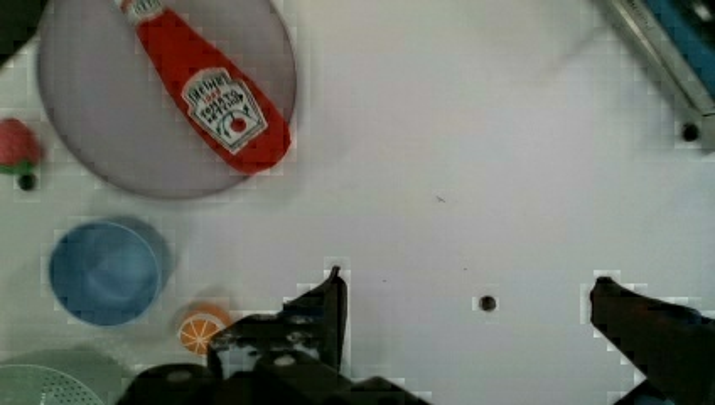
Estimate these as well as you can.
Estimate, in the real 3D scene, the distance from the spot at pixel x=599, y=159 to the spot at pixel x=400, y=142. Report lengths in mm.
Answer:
about 206 mm
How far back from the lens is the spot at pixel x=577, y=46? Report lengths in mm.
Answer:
about 534 mm
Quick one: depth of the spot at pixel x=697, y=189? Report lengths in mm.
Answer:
about 526 mm
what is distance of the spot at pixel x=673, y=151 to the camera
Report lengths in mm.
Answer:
about 534 mm
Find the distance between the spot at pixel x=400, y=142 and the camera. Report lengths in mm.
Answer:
about 543 mm
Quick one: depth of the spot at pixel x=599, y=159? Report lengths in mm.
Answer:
about 537 mm
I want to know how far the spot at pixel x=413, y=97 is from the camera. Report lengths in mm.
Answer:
about 537 mm
